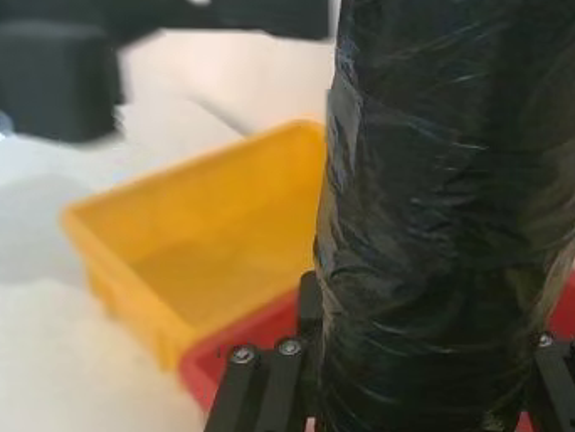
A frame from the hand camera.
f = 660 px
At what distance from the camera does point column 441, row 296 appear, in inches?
4.0 inches.
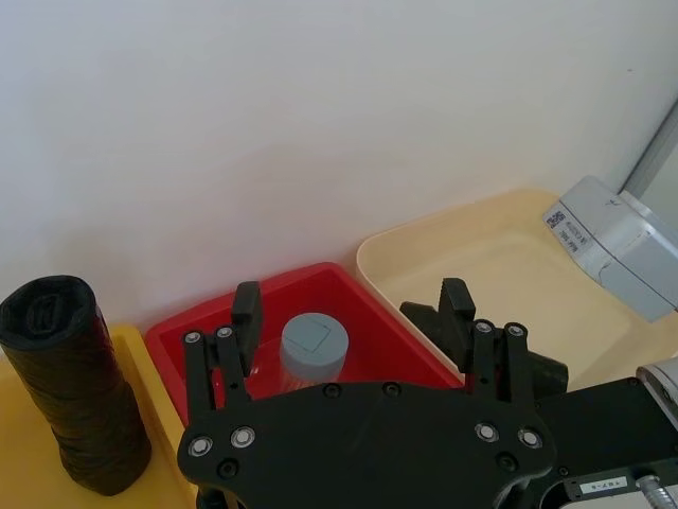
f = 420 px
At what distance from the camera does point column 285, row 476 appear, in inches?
3.8 inches.
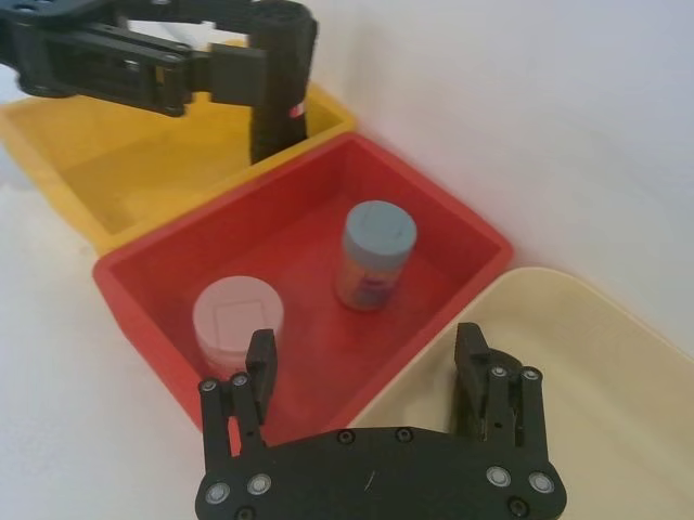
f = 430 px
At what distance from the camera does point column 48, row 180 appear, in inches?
11.5 inches.
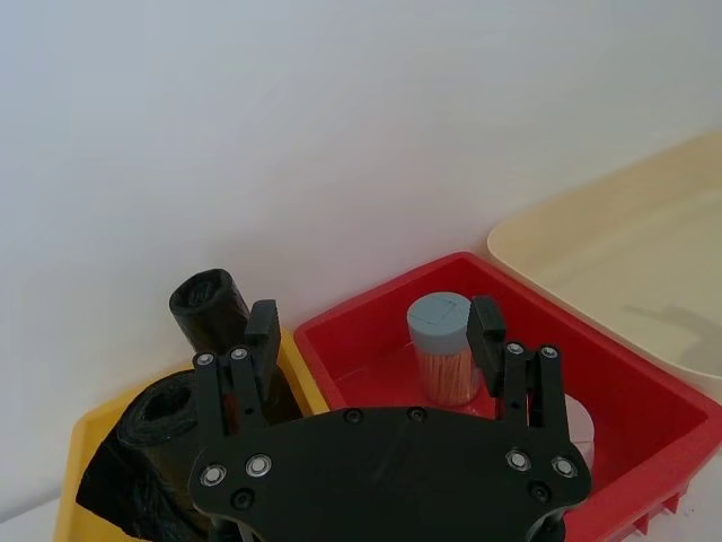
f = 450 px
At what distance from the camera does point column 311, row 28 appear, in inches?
12.2 inches.
